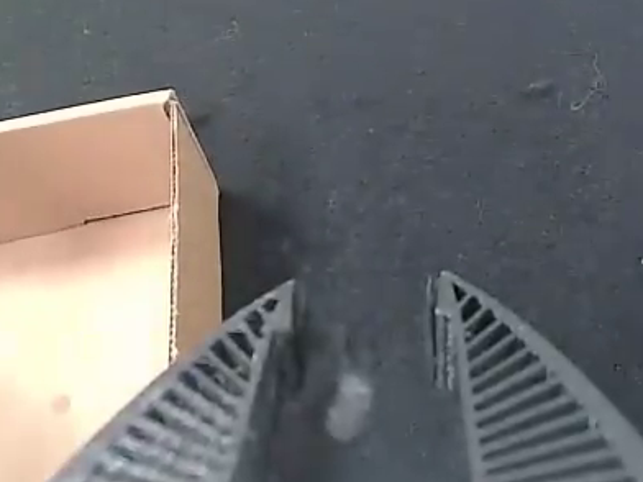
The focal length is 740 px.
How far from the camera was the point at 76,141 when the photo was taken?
0.769ft

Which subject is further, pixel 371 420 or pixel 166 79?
pixel 166 79

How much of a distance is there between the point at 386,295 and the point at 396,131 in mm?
66

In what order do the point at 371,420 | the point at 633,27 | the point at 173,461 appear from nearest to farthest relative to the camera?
the point at 173,461 → the point at 371,420 → the point at 633,27

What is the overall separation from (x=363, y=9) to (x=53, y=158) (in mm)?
138

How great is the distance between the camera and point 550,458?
0.090m

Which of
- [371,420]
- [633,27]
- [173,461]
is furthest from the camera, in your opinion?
[633,27]

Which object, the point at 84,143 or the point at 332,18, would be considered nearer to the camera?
the point at 84,143

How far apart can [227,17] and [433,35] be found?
92mm

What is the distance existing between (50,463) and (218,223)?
0.088 meters

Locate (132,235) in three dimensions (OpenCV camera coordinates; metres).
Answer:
(-0.066, -0.002, 0.265)

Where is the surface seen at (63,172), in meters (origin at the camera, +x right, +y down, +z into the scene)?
(-0.083, -0.022, 0.247)

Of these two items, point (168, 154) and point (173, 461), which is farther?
point (168, 154)

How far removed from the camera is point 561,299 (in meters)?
0.217

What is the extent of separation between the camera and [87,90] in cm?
31.3

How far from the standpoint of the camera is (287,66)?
0.968 feet

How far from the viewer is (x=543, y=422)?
0.311ft

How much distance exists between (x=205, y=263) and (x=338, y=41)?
0.121 m

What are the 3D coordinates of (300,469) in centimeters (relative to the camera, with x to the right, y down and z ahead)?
(-0.5, 6.2, 20.9)

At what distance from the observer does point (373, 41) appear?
0.958 feet

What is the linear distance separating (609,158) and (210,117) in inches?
5.82

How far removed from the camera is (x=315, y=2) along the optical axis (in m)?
0.312

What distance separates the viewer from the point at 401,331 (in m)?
0.223
